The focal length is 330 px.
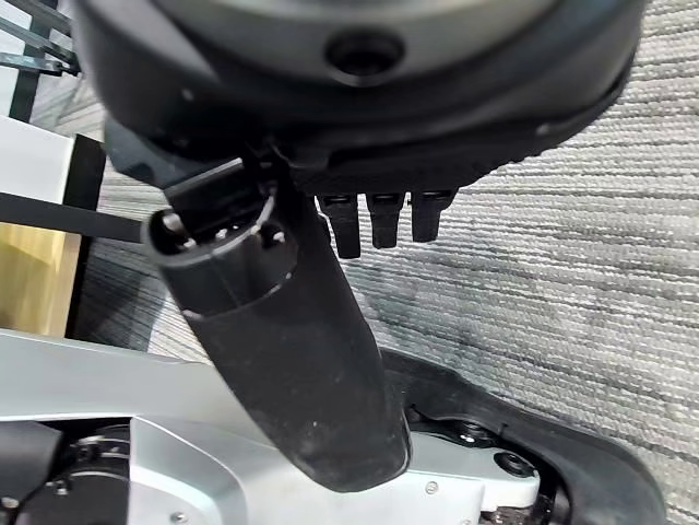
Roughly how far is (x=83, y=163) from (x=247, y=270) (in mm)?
718

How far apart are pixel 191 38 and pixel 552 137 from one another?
0.191ft

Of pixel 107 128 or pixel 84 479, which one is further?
pixel 84 479

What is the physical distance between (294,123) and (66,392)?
12.3cm

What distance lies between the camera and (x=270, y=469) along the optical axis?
110 mm

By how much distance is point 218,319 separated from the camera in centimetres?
6.7

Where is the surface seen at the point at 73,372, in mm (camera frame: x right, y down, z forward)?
(-101, 37, 121)

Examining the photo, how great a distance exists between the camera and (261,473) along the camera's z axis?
0.355 ft

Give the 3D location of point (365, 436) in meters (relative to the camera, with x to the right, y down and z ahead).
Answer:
(0.005, 0.048, 0.094)

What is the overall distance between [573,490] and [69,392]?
217 millimetres

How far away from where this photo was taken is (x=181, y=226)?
0.07 metres

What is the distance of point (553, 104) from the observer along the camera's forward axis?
5.1cm

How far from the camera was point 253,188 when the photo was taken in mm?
65

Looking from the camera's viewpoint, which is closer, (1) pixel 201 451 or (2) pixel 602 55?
(2) pixel 602 55

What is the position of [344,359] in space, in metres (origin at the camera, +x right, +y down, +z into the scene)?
(-0.001, 0.022, 0.083)

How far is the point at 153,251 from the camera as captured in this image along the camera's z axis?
0.214 ft

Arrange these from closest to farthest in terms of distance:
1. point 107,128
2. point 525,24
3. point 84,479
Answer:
point 525,24, point 107,128, point 84,479

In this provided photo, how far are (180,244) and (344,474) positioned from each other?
0.266 ft

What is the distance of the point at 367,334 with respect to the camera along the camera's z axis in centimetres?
9.1

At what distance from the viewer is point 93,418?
10.4 cm

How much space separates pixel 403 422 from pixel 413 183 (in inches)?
3.09

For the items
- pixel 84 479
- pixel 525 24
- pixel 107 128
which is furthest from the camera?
pixel 84 479
